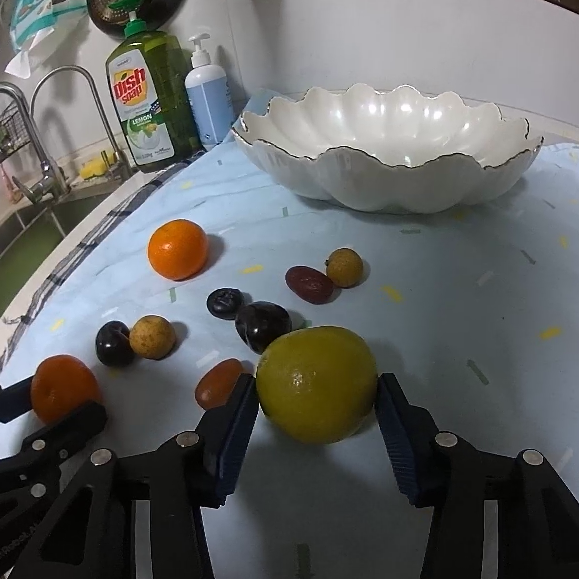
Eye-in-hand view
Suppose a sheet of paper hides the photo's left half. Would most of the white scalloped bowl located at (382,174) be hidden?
No.
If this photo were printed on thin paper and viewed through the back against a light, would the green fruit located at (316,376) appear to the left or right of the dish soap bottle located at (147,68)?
Left.
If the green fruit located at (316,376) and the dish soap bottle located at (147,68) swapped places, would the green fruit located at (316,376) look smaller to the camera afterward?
Yes.
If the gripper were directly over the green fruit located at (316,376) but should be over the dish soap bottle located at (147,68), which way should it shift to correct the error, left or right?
Left.
